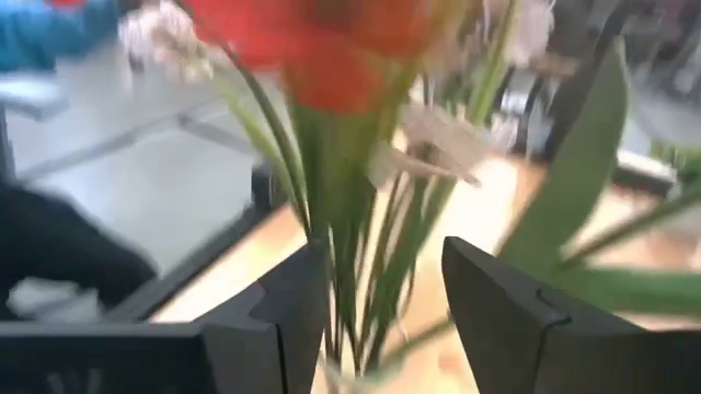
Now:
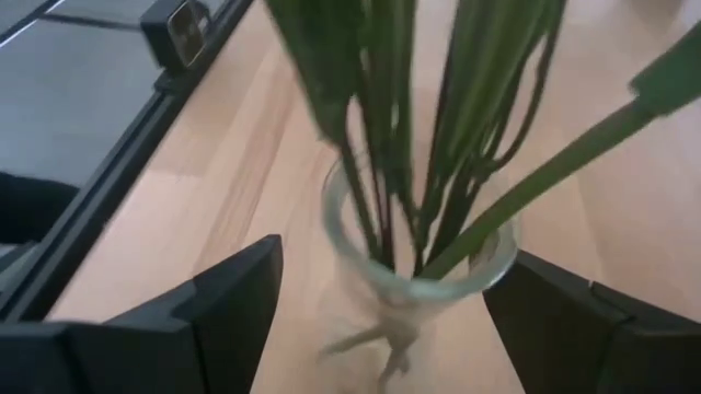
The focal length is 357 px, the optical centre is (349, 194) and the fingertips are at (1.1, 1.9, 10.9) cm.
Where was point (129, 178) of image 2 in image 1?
[210, 260]
